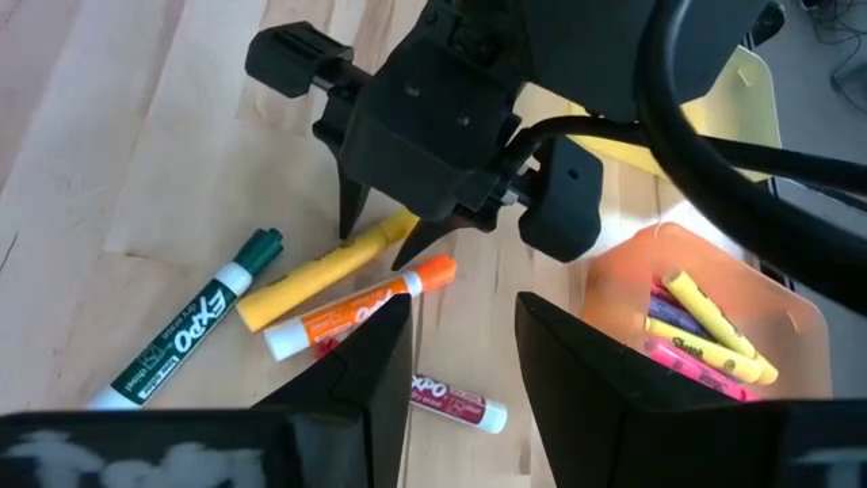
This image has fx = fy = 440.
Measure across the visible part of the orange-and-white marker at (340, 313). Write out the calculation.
True size: about 11.9 cm
Edge pixels: (268, 346), (453, 262)
Size in the image = sqrt((453 - 268)^2 + (346 - 262)^2) = 203 px
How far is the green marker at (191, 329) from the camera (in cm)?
21.3
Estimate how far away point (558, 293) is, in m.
0.328
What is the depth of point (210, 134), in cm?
25.6
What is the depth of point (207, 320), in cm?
21.6
